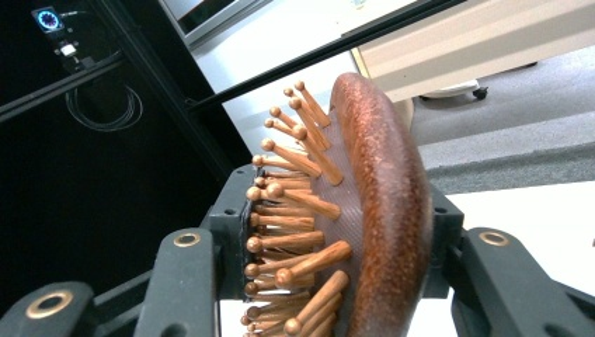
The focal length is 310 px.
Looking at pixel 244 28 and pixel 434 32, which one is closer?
pixel 434 32

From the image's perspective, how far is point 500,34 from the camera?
3.388 ft

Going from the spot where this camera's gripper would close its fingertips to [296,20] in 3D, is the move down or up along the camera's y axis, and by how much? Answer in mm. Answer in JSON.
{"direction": "up", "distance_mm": 599}

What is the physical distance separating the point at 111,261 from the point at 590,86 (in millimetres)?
2116

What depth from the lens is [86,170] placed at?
46.32 inches

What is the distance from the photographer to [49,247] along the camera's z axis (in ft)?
3.500

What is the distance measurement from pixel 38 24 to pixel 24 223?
2.286 feet

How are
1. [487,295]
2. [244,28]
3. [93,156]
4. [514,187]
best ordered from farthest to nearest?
[244,28]
[93,156]
[514,187]
[487,295]

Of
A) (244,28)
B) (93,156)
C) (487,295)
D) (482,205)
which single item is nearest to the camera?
(487,295)

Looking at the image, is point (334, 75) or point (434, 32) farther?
point (334, 75)

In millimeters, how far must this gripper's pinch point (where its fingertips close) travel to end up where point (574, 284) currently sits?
236

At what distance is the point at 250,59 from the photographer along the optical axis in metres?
1.400

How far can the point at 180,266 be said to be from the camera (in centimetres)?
6.5

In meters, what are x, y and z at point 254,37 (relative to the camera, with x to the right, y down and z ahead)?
(-0.183, -0.573, 1.327)

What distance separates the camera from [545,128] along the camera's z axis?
1.214 metres

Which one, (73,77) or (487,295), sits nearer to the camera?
(487,295)

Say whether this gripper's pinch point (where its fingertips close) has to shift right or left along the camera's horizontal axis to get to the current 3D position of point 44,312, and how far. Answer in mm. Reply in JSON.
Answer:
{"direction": "left", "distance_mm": 54}

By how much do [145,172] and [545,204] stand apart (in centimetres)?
137.9

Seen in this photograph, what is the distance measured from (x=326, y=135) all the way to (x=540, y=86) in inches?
71.61

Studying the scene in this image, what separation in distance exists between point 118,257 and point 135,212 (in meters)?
0.189

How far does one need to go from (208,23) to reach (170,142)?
22.24 inches

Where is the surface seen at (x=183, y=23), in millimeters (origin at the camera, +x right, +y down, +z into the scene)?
(-526, -674, 1406)

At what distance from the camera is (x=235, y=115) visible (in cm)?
166.1

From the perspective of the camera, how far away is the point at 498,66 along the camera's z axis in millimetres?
1097

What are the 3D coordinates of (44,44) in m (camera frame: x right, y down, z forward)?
(-0.912, -0.449, 1.095)

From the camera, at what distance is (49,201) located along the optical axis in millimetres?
1078

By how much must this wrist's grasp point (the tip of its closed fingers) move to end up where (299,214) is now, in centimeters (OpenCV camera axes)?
(-0.8, 0.7, -2.2)
